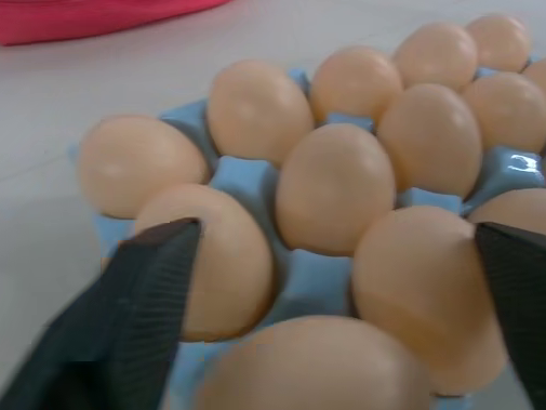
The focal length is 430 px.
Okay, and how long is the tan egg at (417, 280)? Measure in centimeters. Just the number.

4.6

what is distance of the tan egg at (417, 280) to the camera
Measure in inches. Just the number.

3.9

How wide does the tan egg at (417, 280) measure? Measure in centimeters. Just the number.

3.0

